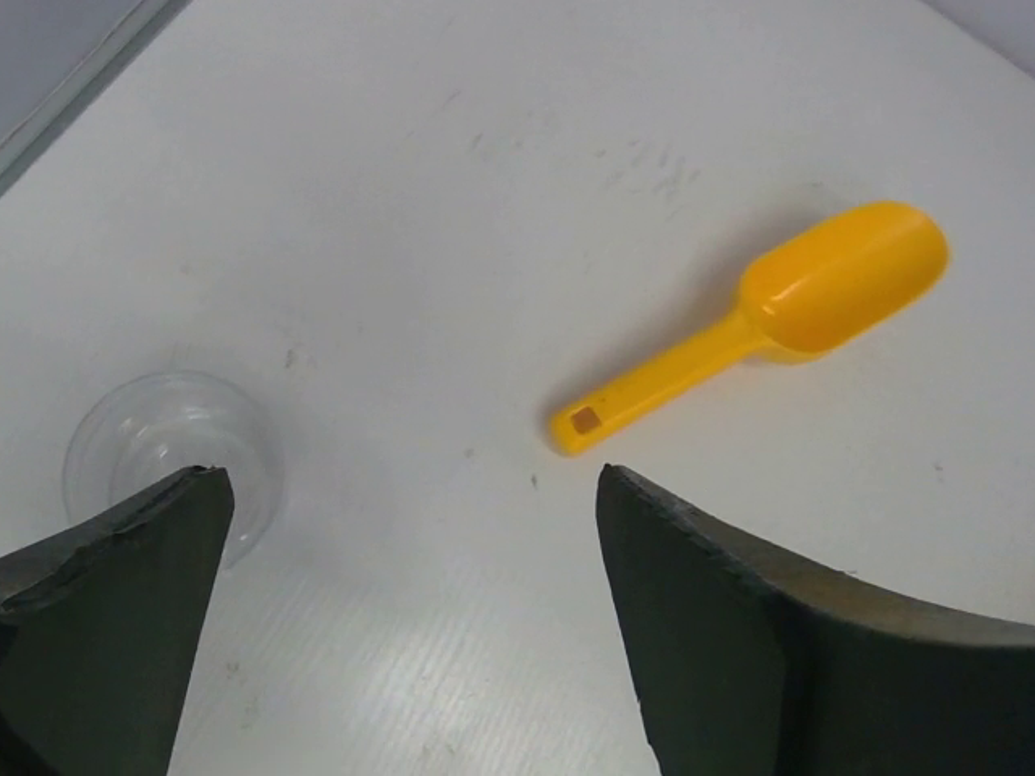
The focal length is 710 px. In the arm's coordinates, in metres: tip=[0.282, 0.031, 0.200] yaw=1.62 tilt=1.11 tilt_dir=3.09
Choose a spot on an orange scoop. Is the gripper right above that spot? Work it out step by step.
Orange scoop: at (756, 316)
Going straight down, the gripper lands at: (335, 524)
Error right in the image ≈ 0.201 m
Error up in the image ≈ 0.102 m
Image right, in the arm's axes = (cos(yaw), sin(yaw)) = (cos(1.62), sin(1.62)) = (-0.049, 0.999)
Image up, in the arm's axes = (-sin(yaw), cos(yaw)) = (-0.999, -0.049)
Move = error right × image right + error up × image up = 0.201 × (-0.049, 0.999) + 0.102 × (-0.999, -0.049) = (-0.112, 0.196) m
Target = tip + move = (0.282, 0.031) + (-0.112, 0.196) = (0.170, 0.227) m
Length of the move = √((-0.112)² + 0.196²) = 0.226 m
Lined up (within 0.02 m)? 0.226 ≥ 0.02, so no
